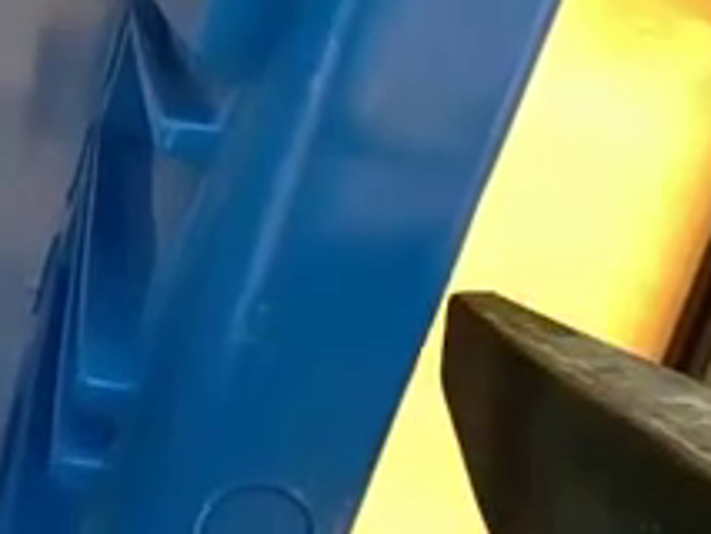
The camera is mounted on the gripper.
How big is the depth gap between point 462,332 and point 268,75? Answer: 2.4 cm.
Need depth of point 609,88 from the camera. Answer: 31.2 cm.
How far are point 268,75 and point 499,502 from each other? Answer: 4.3 cm.
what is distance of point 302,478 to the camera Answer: 9.2 cm.
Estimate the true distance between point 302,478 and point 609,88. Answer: 24.1 cm.
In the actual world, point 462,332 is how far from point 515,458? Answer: 1.4 cm.
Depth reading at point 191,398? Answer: 8.9 cm.
